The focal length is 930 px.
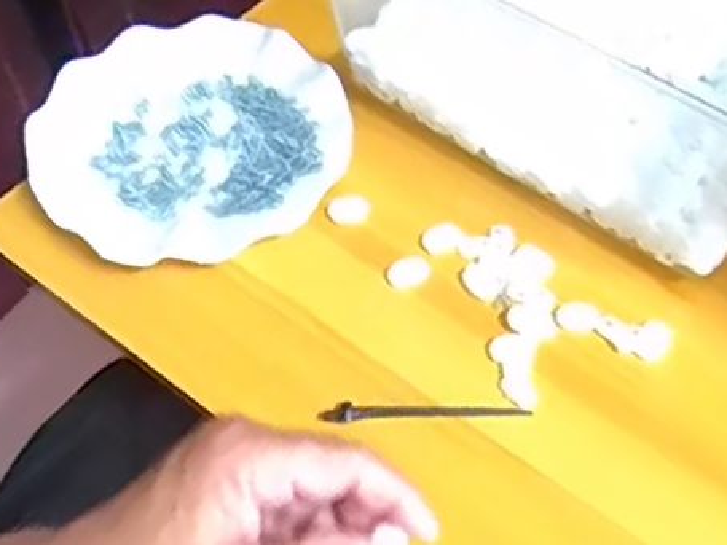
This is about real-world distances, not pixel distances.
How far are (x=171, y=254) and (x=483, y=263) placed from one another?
0.571 ft

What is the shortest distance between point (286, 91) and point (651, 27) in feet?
0.80

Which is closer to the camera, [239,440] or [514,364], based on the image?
[239,440]

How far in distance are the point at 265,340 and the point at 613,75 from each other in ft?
0.89

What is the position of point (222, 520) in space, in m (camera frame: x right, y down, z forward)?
(-0.049, 0.087, 0.329)

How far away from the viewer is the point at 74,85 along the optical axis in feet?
1.90

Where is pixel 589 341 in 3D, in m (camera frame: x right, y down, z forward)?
(0.121, 0.037, 0.493)

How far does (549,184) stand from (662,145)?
3.04 inches

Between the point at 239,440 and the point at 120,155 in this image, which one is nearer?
the point at 239,440

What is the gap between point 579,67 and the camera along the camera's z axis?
58.1cm

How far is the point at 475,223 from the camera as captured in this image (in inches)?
21.18

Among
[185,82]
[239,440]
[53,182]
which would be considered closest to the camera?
[239,440]

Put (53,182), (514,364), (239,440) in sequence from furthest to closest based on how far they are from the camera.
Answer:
(53,182), (514,364), (239,440)

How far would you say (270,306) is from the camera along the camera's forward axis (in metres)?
0.51

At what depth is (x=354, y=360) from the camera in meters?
0.49

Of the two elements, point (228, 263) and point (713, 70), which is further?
point (713, 70)

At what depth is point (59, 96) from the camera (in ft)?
1.89

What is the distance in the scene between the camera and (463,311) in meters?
0.51

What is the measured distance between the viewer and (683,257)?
49.2 cm

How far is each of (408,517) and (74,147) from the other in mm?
325

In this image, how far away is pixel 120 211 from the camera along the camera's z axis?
0.54 meters

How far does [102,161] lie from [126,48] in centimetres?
8.5

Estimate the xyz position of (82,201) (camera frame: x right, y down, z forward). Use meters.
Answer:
(-0.159, -0.040, 0.534)
